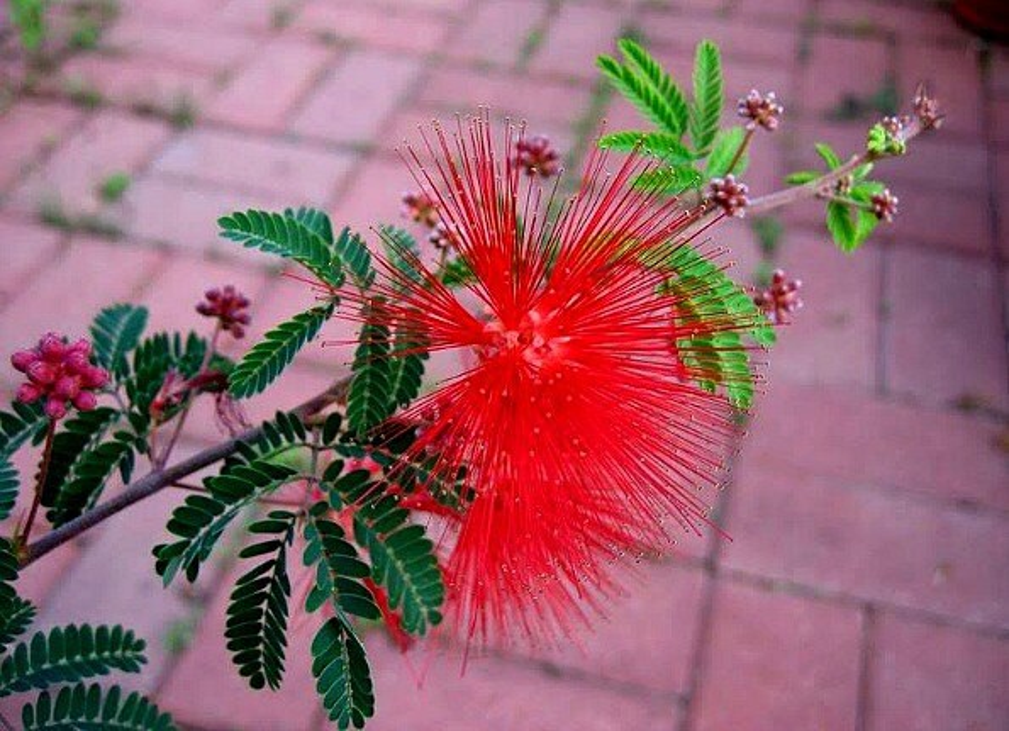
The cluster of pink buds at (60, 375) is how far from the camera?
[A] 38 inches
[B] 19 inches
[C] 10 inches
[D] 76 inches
[C] 10 inches
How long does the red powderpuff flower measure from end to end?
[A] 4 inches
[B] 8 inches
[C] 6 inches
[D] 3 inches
[D] 3 inches
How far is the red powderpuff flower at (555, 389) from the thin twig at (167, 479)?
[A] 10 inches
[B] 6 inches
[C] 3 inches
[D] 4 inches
[C] 3 inches
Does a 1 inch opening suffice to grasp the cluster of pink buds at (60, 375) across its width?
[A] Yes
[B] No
[A] Yes
